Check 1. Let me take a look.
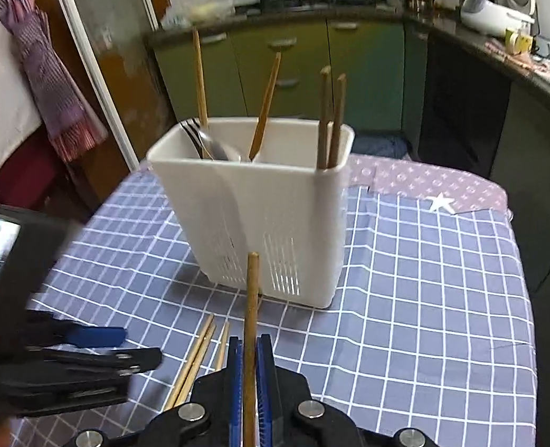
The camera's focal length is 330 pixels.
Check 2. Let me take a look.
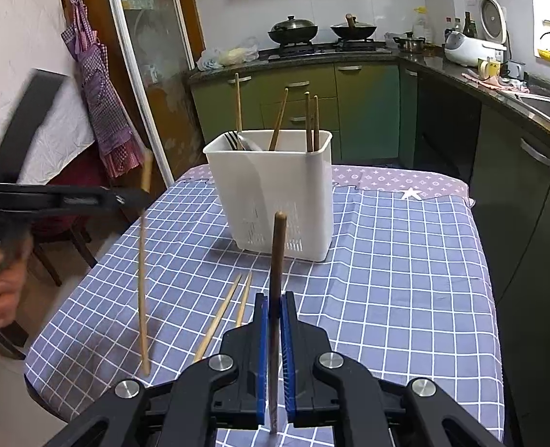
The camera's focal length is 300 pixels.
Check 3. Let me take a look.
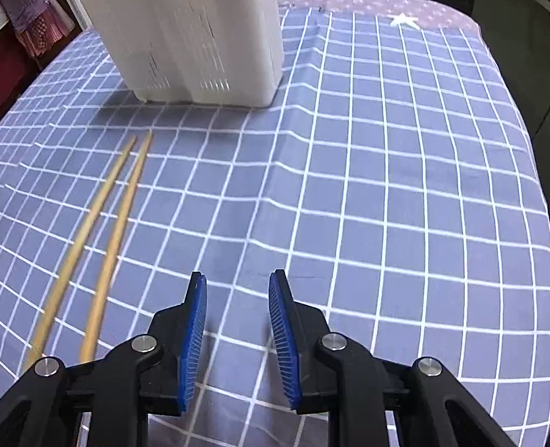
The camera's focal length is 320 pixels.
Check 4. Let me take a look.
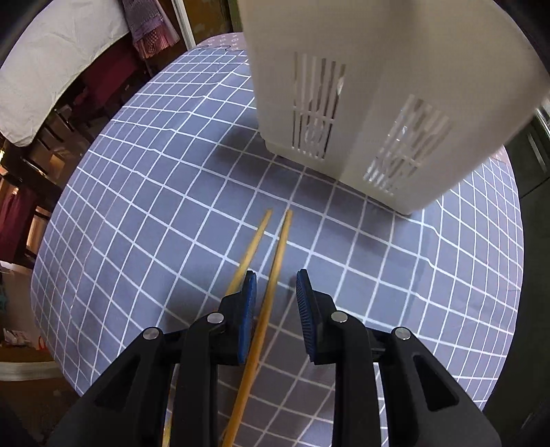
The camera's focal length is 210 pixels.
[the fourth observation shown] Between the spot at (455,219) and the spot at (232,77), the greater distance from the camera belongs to the spot at (232,77).
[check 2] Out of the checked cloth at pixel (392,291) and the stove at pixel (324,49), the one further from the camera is the stove.
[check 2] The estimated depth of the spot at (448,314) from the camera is 28.7 cm.
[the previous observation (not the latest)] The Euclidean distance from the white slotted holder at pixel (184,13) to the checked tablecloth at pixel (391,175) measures 16.8 cm.
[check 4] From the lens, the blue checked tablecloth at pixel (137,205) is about 15.7 cm away.
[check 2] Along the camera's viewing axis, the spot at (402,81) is 148.1 cm out.
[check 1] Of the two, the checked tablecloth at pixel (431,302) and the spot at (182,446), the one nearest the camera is the spot at (182,446).
